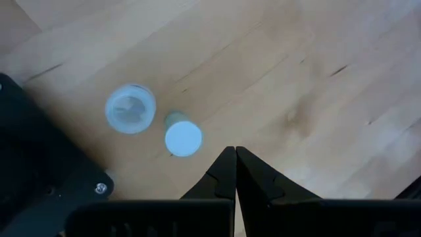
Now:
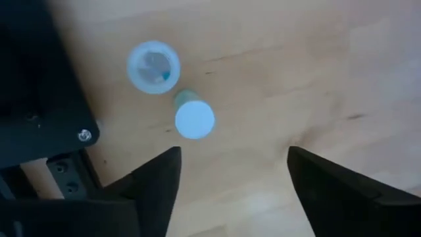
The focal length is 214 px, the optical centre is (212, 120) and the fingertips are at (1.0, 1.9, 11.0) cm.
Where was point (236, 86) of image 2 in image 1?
[214, 91]
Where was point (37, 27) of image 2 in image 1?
[25, 116]
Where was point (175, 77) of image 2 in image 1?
[151, 110]
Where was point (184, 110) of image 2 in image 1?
[170, 134]
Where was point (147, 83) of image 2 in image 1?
[130, 125]
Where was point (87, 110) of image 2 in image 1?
[94, 166]
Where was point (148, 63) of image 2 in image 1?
[123, 107]
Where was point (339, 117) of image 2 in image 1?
[323, 77]
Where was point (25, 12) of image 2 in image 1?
[12, 108]
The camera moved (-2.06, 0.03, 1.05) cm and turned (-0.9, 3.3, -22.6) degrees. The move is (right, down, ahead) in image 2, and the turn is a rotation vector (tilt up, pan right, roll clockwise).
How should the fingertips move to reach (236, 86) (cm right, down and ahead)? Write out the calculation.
In image 1: (214, 91)
Lens distortion: small
With the camera's turn undone = (214, 91) rotated by (0.9, -3.3, 22.6) degrees = (214, 88)
Parallax in x = 214 - 236 = -22 px
Pixels from centre = 214 - 212 = 2 px
Depth = (focal length × move right - pixels from centre × move ahead) / parallax = (214 × (-2.06) - 2 × 1.05) / (-22) = (-440.84 - 2.1) / (-22) = -442.94 / (-22) = 20.1 cm
Right of the camera = (x - centre x) × depth / focal length = (236 - 212) × 20.1 / 214 = 2.3 cm
Down from the camera = (y - centre y) × depth / focal length = (86 - 120) × 20.1 / 214 = -3.2 cm
Offset = (right, down, depth) - fingertips = (2.3, -3.2, 20.1) - (1.0, 1.9, 11.0) = (1.3, -5.1, 9.1) cm
If I closed now, would that point be between the fingertips? no
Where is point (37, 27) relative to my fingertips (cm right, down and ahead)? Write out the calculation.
In image 1: (25, 116)
Lens distortion: small
With the camera's turn undone = (25, 116) rotated by (0.9, -3.3, 22.6) degrees = (20, 34)
Parallax in x = 20 - 37 = -17 px
Pixels from centre = 20 - 212 = -192 px
Depth = (focal length × move right - pixels from centre × move ahead) / parallax = (214 × (-2.06) - (-192) × 1.05) / (-17) = (-440.84 - (-201.6)) / (-17) = -239.24 / (-17) = 14.1 cm
Right of the camera ≈ -11.7 cm
Down from the camera ≈ -6.2 cm
Offset = (right, down, depth) - fingertips = (-11.7, -6.2, 14.1) - (1.0, 1.9, 11.0) = (-12.7, -8.1, 3.1) cm
If I closed now, would that point be between the fingertips? no
